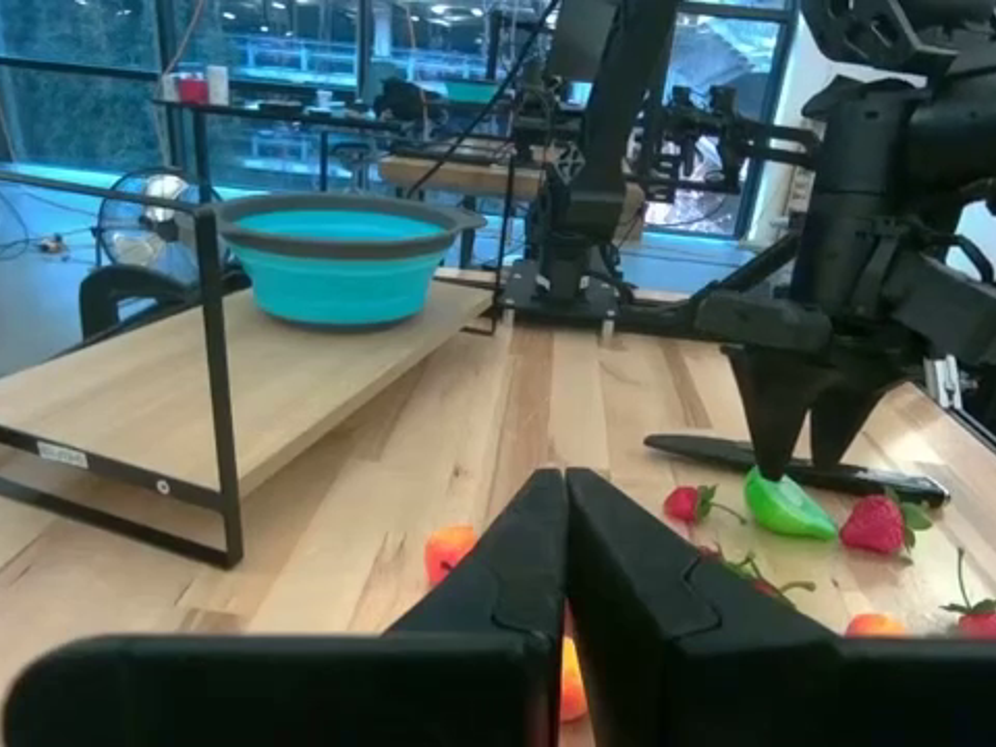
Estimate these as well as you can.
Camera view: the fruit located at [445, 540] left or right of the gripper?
Left

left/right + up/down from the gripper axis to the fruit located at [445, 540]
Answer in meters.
Left by 0.045 meters, down by 0.138 meters

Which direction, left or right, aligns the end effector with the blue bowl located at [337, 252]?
Left

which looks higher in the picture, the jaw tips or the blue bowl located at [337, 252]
The blue bowl located at [337, 252]

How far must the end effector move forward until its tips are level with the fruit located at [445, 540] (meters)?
0.198 meters

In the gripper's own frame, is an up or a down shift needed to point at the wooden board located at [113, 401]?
Down

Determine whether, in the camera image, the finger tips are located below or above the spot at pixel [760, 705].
Above

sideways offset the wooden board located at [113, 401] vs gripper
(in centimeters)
Left by 25.1 centimeters

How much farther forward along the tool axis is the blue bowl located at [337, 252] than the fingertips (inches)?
15.2 inches

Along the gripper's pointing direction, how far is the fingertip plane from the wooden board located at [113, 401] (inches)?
10.9 inches

